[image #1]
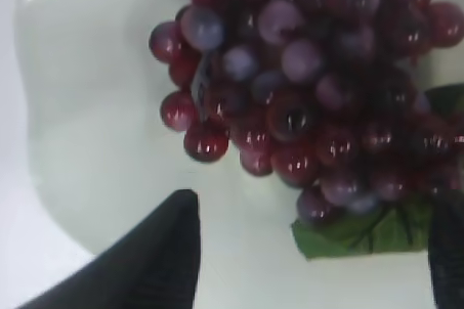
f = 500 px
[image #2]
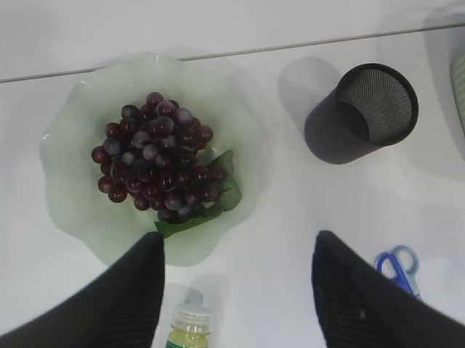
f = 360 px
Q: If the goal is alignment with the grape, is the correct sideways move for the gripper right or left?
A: left
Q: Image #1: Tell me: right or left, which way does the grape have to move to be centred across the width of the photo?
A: left
